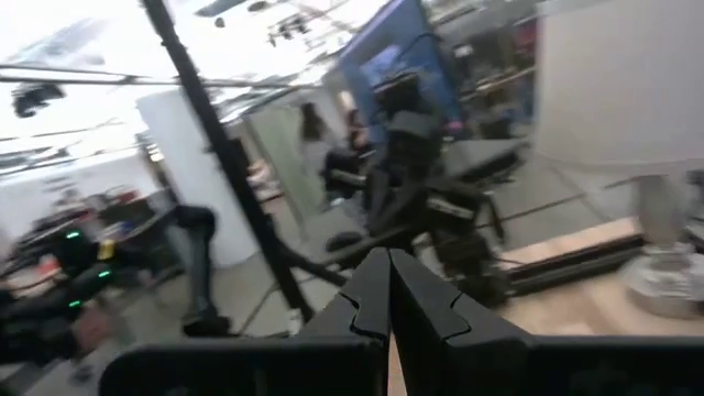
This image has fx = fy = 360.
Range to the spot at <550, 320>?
Depth: 23.2 in.
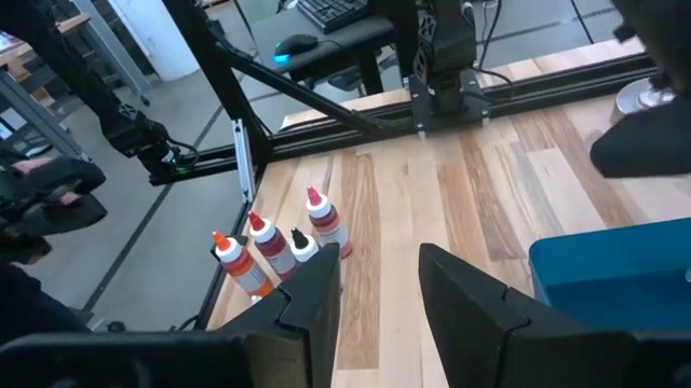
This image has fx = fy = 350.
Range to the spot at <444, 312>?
Depth: 3.4 in.
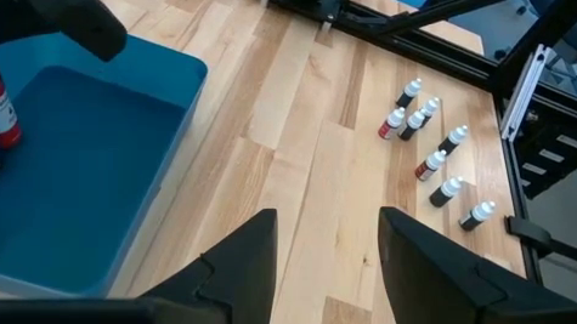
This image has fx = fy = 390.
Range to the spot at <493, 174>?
Depth: 21.2 in.
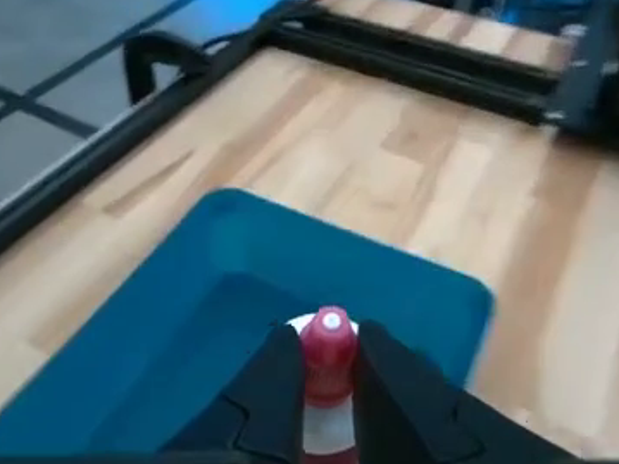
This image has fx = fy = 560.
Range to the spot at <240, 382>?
Depth: 3.1 in.
